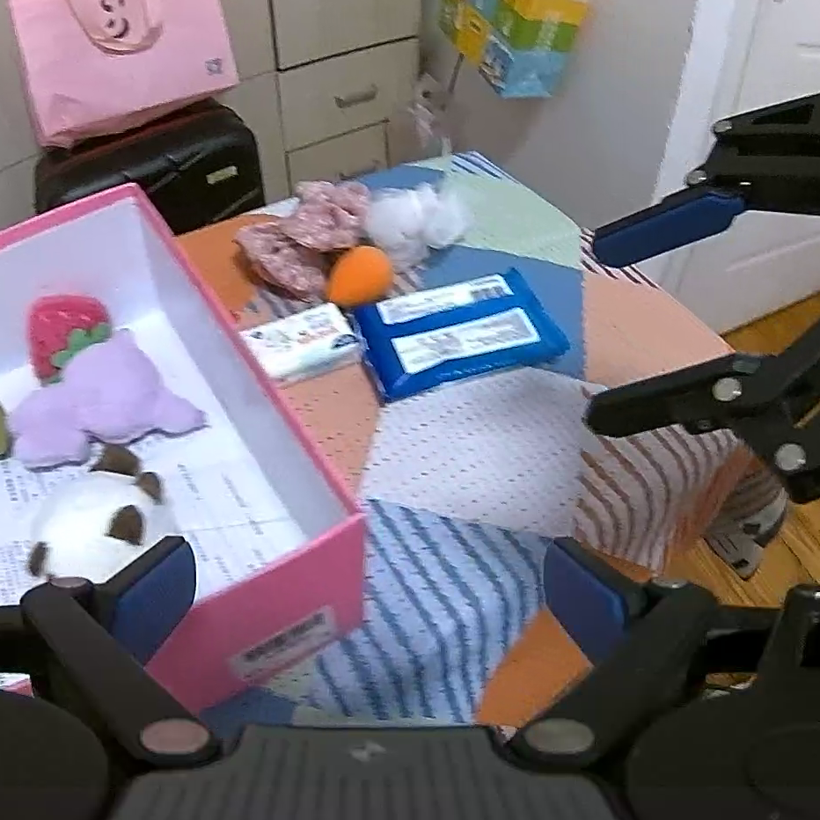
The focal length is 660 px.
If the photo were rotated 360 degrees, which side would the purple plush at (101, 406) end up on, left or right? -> left
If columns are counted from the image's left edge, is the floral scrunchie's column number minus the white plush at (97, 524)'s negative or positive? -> positive
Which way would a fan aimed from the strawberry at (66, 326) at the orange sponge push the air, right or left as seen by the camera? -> right
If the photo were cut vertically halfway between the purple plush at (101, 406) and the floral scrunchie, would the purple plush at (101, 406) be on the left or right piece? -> left
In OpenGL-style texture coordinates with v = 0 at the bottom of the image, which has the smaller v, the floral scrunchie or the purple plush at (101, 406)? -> the purple plush
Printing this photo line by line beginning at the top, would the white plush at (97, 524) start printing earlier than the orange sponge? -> no
